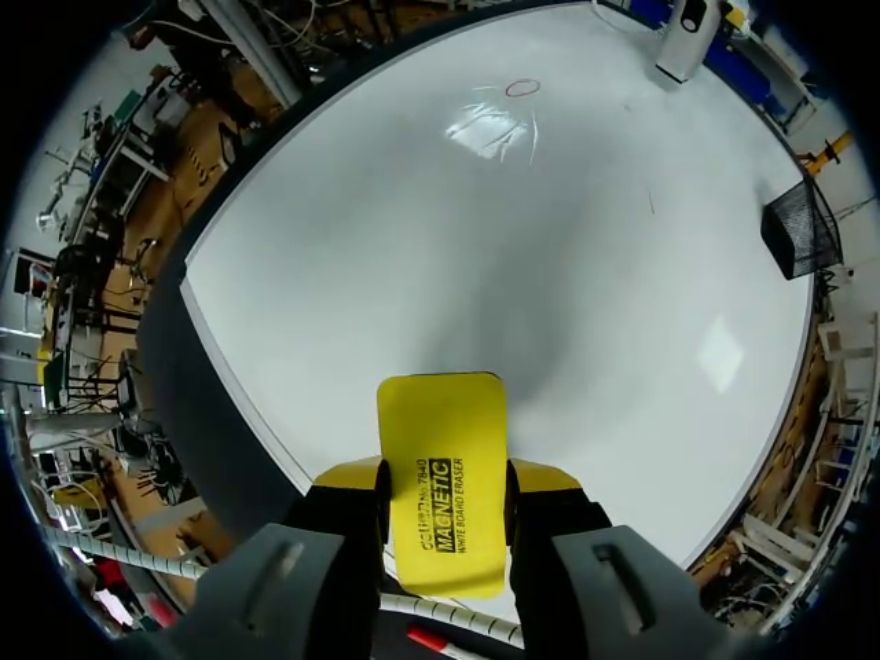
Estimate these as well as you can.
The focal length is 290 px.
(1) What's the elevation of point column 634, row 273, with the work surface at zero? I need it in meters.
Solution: Its height is 0.000 m.
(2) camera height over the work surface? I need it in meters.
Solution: The camera is at 0.174 m.
